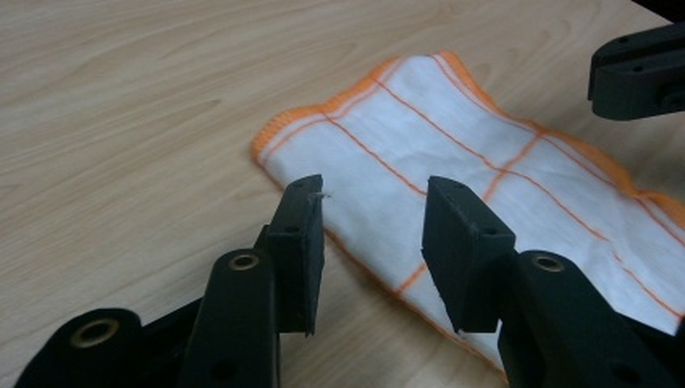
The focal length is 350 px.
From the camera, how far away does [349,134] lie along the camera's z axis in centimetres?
16.7

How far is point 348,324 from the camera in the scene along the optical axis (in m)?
0.13

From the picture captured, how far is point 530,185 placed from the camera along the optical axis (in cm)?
15.9

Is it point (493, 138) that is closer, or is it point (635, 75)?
point (635, 75)

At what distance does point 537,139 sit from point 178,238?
174mm

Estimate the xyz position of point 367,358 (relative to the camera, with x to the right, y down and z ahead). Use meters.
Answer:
(0.009, 0.058, 0.125)

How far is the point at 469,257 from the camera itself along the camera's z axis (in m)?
0.07

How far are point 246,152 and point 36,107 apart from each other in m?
0.10

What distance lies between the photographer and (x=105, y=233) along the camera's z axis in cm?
13.7

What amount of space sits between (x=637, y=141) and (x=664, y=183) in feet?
0.10

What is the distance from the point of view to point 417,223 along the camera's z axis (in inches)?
5.53

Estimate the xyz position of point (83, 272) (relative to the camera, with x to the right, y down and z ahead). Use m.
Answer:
(-0.095, 0.029, 0.128)

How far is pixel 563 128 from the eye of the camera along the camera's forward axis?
0.696 ft

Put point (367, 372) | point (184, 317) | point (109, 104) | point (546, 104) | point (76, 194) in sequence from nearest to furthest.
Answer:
point (184, 317)
point (367, 372)
point (76, 194)
point (109, 104)
point (546, 104)

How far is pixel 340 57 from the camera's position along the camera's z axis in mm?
220

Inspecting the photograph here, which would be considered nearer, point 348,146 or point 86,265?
point 86,265

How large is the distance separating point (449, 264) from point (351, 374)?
0.209 feet
